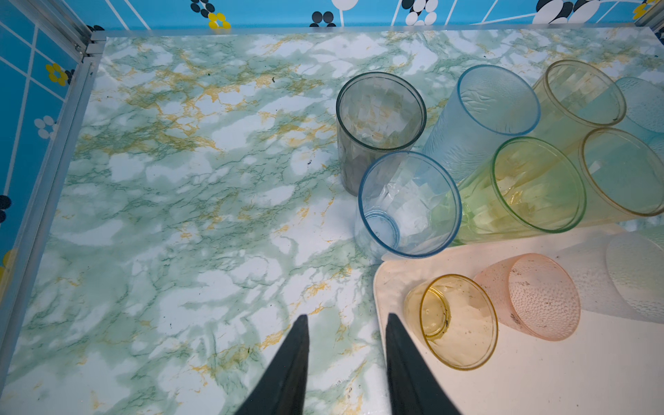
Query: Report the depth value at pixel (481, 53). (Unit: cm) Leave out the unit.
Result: 45.1
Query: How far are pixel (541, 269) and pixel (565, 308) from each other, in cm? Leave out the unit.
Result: 3.8
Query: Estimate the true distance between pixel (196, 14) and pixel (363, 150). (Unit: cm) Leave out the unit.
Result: 44.6
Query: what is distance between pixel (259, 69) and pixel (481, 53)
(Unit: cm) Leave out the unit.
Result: 41.7
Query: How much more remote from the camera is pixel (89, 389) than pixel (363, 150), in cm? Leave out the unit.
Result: 3.6
